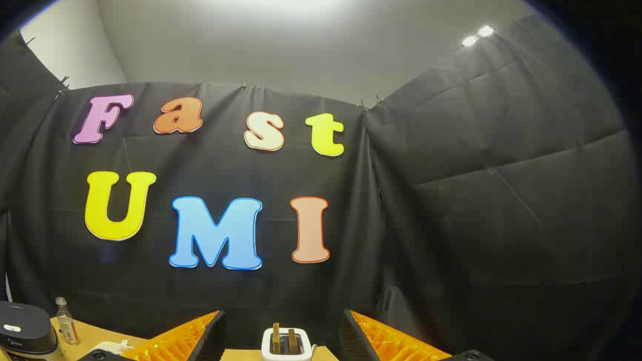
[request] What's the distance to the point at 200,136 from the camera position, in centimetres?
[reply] about 94 centimetres
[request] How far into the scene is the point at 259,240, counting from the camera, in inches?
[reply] about 34 inches
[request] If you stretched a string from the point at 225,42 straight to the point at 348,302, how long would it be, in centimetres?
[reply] about 281 centimetres
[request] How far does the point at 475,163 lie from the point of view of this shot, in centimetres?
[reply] about 68 centimetres
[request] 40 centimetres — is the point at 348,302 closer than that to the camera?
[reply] no
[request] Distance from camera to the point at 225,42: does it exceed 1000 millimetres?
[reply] yes
